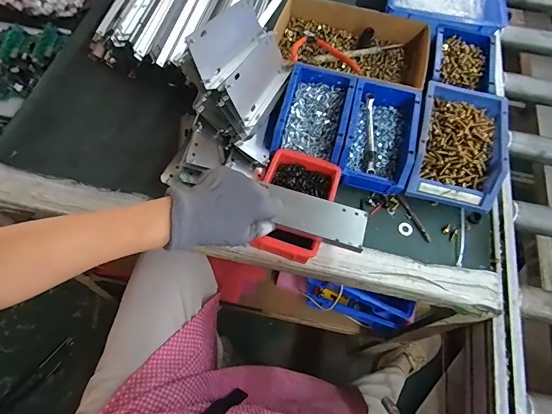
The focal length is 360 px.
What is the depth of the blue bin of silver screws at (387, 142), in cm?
56.1
